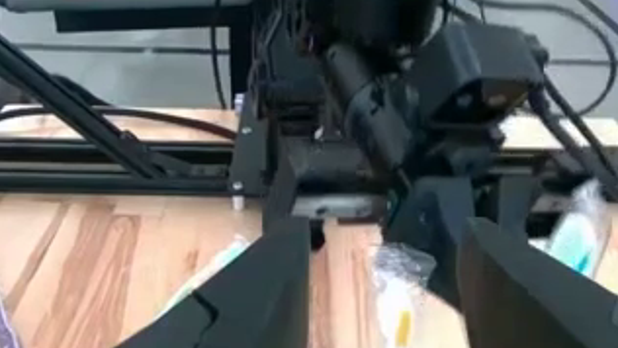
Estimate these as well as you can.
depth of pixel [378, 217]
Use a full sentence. The camera's distance to pixel [378, 217] comes out to 0.306 m.
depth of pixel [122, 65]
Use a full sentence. The camera's distance to pixel [122, 65] comes out to 2.890 m.
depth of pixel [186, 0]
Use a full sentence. The camera's distance to pixel [186, 0] comes out to 0.943 m.
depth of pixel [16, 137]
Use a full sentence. The camera's distance to pixel [16, 137] comes out to 0.688 m.
